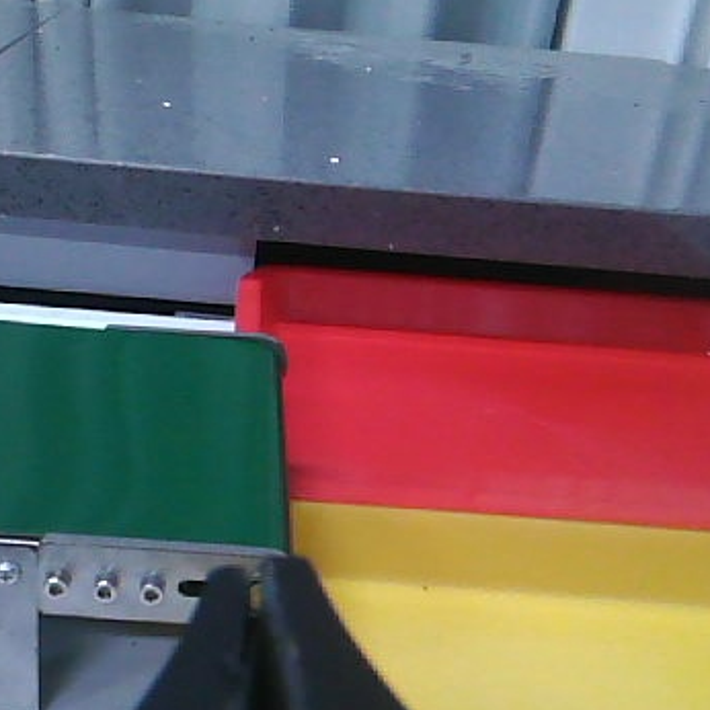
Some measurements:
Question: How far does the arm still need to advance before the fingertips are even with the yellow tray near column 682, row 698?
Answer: Approximately 20.1 centimeters.

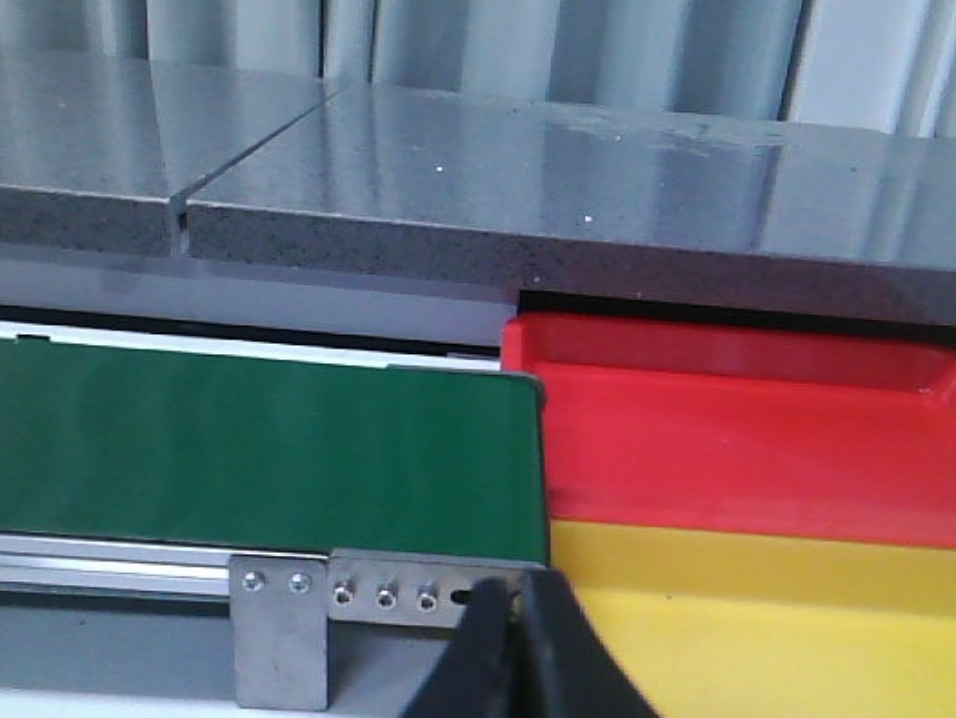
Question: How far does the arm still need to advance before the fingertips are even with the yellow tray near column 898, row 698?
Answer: Approximately 19.9 centimeters.

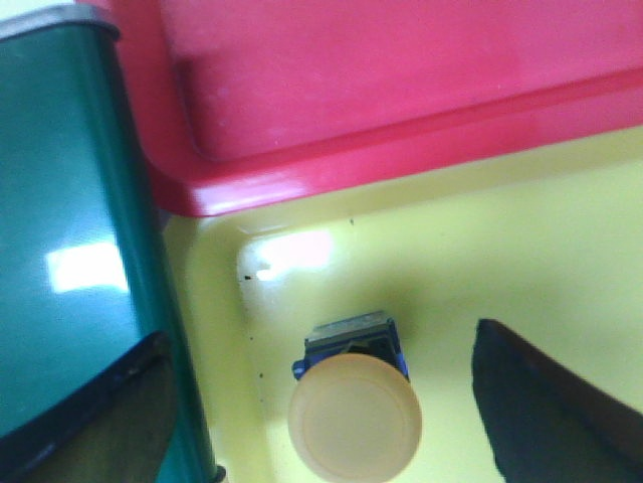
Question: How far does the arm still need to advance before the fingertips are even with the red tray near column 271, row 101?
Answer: Approximately 12.4 centimeters.

